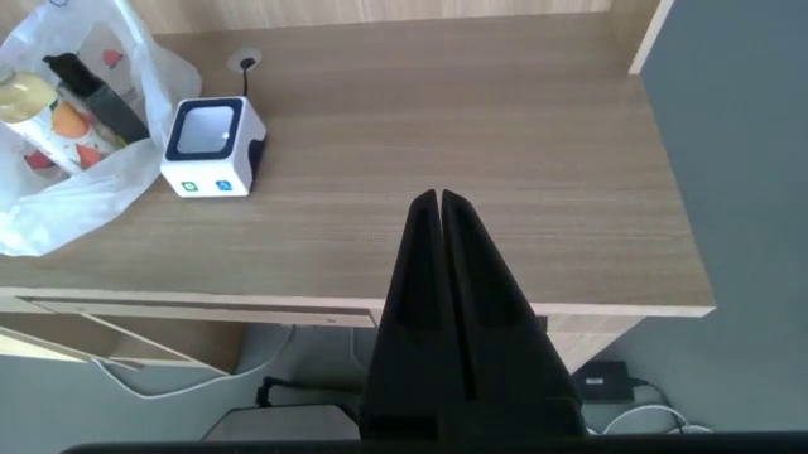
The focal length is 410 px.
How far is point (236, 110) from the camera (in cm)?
49.1
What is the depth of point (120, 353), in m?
1.024
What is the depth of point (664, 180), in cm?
45.4
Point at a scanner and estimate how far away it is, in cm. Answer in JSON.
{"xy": [211, 149], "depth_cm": 46.9}
